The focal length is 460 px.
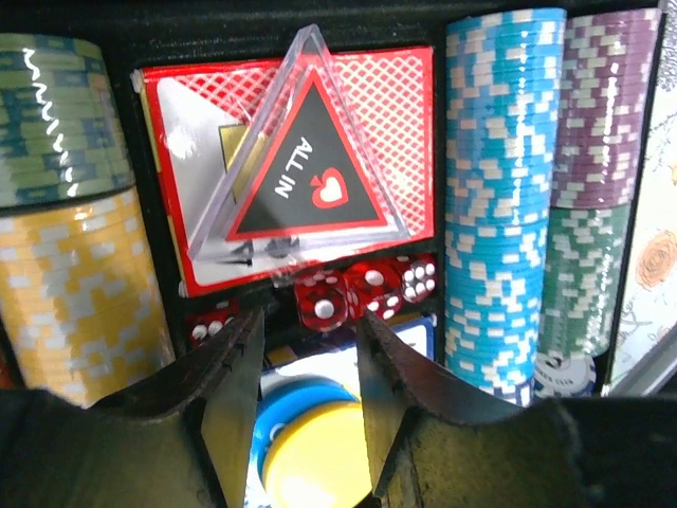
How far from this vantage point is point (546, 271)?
7.63 inches

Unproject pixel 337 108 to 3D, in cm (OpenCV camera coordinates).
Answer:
(0.0, -4.1, 13.0)

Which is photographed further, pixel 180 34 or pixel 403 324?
pixel 403 324

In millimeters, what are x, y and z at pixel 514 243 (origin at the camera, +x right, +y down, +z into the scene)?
(62, -4, 164)

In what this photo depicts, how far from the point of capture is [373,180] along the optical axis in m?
0.14

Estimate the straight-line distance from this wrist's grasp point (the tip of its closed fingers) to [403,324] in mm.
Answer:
46

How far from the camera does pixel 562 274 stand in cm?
19.1

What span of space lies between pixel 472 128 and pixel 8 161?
0.433 feet

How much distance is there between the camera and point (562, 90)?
169mm

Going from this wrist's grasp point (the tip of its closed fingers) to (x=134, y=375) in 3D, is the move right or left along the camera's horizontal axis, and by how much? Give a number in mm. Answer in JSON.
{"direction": "left", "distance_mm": 44}

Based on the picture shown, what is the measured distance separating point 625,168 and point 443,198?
0.228 feet

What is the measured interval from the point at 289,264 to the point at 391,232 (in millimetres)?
35

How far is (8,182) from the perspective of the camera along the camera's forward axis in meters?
0.09

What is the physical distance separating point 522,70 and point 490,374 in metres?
0.11

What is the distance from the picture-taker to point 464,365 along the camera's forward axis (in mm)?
187

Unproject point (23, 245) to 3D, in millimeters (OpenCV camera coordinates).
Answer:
(-71, -2, 98)

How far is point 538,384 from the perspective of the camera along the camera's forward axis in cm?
21.6

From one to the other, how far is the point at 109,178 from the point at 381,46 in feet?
0.30

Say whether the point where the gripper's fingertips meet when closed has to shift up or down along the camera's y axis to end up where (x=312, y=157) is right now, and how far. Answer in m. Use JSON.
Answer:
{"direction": "up", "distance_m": 0.048}

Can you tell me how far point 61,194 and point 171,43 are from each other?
4.8 cm

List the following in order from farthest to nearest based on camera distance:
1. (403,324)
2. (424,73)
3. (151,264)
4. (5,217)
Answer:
(403,324)
(424,73)
(151,264)
(5,217)

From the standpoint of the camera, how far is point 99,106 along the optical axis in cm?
10.3

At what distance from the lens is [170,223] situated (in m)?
0.13

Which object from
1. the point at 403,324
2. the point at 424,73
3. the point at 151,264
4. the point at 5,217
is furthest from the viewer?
the point at 403,324

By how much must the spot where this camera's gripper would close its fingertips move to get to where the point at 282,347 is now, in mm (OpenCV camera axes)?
(-10, 13, 13)

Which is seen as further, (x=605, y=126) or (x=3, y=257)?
(x=605, y=126)

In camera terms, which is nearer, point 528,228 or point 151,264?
point 151,264
